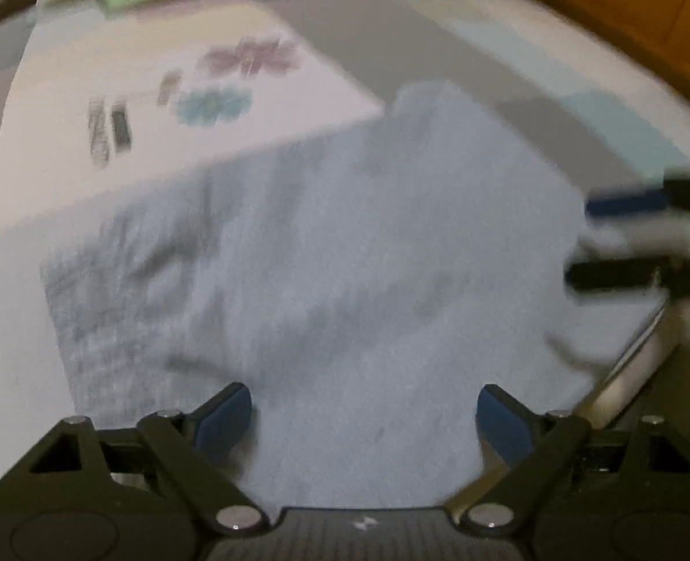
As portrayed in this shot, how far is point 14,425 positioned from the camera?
0.523ft

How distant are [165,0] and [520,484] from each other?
29.05 inches

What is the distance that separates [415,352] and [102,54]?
0.491 meters

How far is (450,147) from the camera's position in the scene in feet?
0.981

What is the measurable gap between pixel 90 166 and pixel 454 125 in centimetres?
28.6

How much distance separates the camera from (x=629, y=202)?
0.219m

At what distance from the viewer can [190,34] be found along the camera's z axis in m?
0.444

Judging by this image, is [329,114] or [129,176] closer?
[129,176]

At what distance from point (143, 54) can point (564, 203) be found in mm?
459

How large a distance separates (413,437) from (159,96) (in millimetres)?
360

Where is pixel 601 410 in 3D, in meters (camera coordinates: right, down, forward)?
(0.149, 0.076, 0.211)

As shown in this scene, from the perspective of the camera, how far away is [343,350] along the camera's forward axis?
17.8 centimetres

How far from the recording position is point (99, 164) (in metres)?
0.281

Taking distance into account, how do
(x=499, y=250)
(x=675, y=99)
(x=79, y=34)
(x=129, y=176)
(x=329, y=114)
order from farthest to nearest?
(x=675, y=99) > (x=79, y=34) > (x=329, y=114) > (x=129, y=176) > (x=499, y=250)

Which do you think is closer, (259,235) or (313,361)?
(313,361)

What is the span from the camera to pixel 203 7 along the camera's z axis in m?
0.511

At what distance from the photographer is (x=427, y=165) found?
276 millimetres

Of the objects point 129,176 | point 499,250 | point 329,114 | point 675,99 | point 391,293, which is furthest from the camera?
point 675,99

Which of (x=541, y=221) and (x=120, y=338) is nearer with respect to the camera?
(x=120, y=338)

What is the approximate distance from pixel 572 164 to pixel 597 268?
0.261 m

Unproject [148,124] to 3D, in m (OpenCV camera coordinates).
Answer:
(-0.167, -0.131, 0.319)

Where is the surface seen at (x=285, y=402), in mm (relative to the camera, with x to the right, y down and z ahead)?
(-24, 48, 163)

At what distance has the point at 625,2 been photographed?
0.646 m
